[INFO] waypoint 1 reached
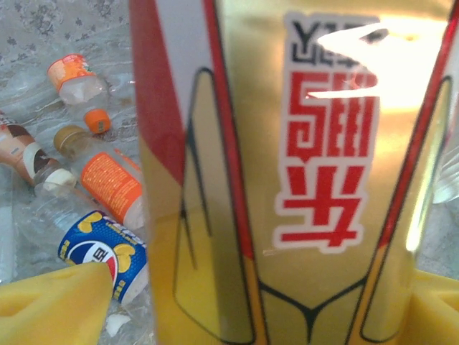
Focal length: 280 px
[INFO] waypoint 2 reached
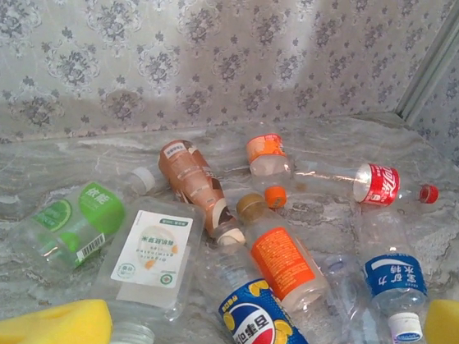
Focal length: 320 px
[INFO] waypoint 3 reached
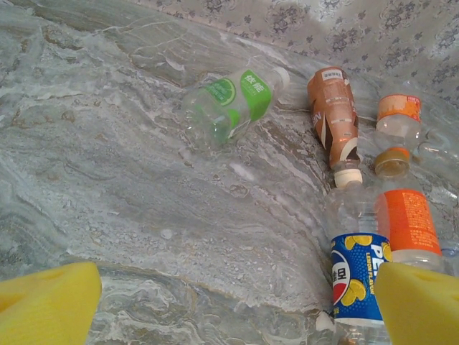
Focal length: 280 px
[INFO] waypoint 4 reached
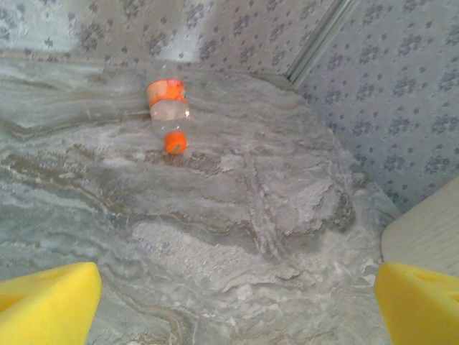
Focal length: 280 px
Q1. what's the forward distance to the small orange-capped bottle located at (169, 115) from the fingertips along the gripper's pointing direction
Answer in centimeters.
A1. 33.0 centimeters.

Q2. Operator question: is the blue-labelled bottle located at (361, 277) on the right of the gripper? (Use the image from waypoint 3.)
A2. Yes.

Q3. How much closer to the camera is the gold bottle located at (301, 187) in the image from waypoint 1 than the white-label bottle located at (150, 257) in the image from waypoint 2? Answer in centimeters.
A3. 26.5 centimeters.

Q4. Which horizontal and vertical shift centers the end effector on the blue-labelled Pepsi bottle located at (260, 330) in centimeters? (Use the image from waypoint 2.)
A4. Left: 0.5 centimeters, then down: 15.7 centimeters.

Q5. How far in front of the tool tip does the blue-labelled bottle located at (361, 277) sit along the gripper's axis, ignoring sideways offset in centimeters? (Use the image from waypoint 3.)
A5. 12.1 centimeters.

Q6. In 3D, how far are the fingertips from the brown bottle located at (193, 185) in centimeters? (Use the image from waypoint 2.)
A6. 32.4 centimeters.

